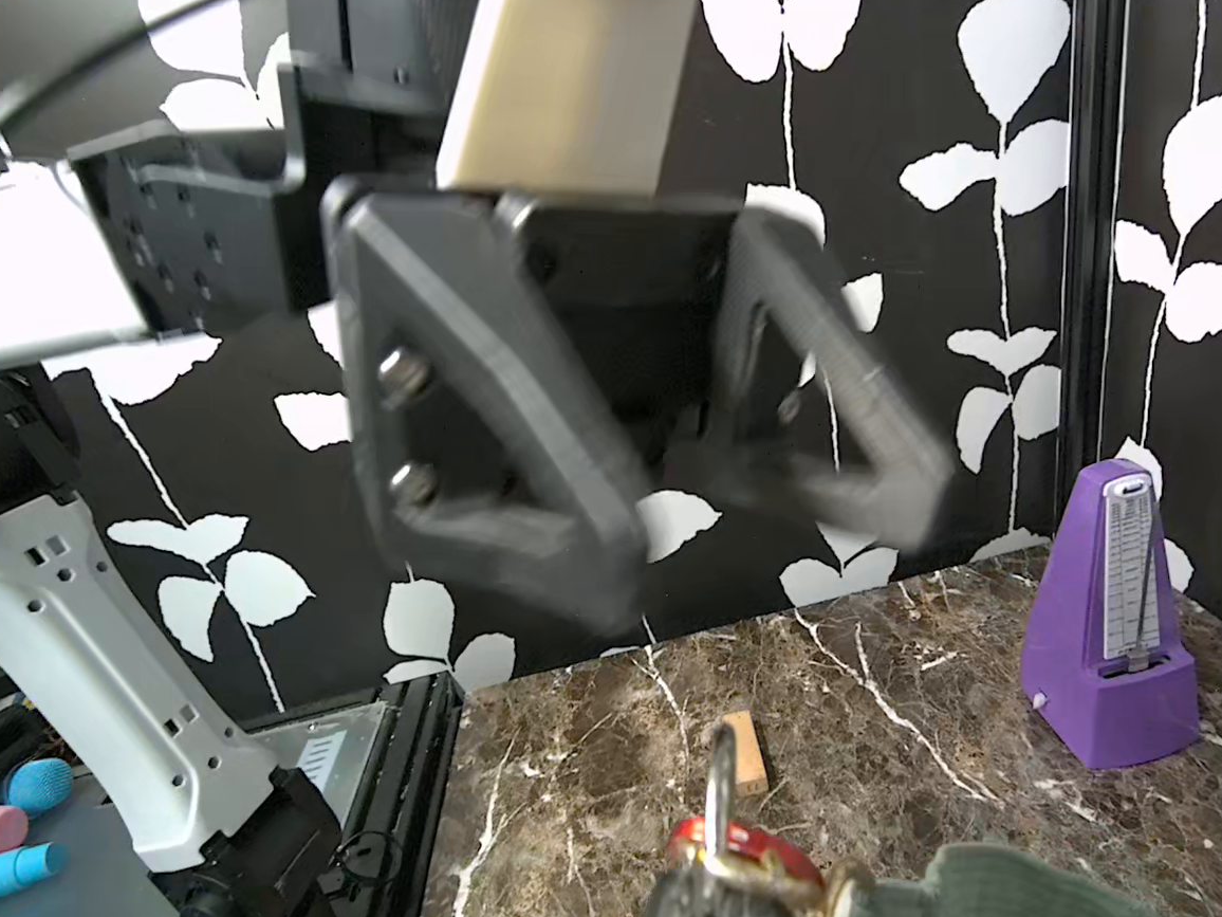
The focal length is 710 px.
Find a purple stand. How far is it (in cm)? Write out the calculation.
Position in the image: (1126, 720)
Edges: (1065, 509), (1130, 764)
Apparent size = sqrt((1130 - 1065)**2 + (764 - 509)**2) = 263 px
Physical size ~ 17.8 cm
Depth = focal length * physical size / apparent size = 710 * 17.8 / 263 = 48.1 cm
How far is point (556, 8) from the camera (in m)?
0.126
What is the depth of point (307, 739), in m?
0.701
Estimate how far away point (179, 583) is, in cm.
69.5
